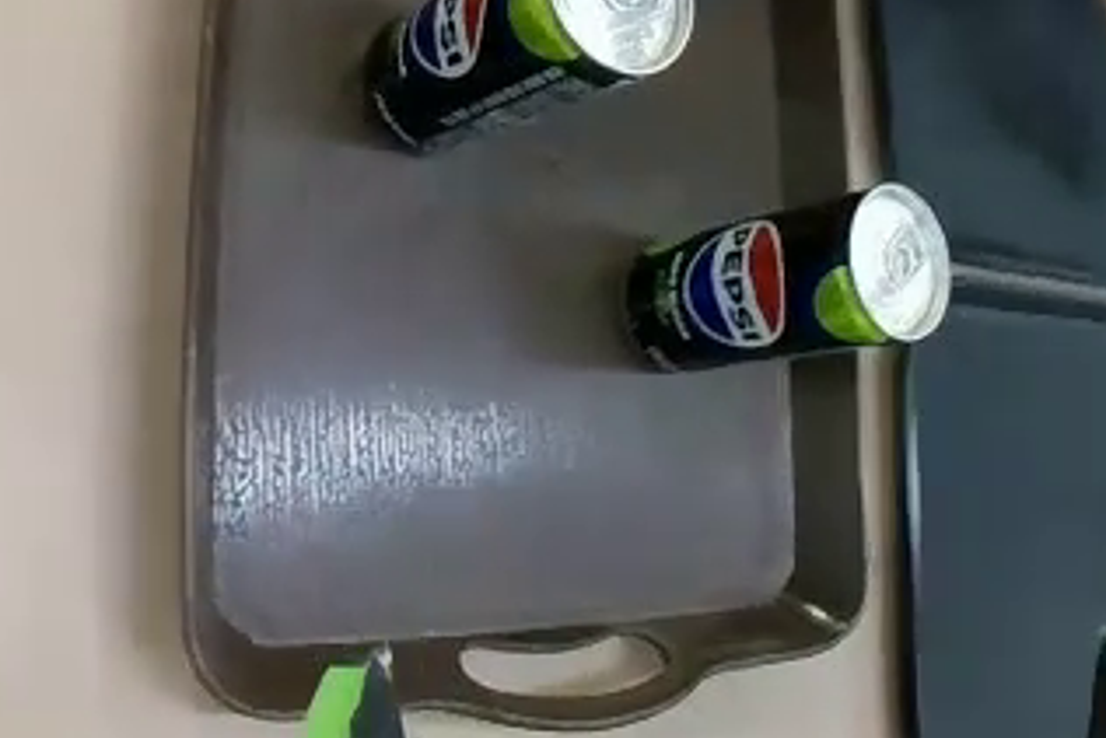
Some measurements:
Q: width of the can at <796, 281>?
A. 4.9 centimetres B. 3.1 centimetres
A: A
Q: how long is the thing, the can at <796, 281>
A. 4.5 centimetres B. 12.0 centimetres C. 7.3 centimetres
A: B
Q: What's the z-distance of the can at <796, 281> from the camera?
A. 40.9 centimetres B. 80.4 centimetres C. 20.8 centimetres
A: A
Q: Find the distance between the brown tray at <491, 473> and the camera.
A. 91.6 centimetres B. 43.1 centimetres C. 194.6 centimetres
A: B
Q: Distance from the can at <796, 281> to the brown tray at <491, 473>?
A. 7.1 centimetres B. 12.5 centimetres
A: B
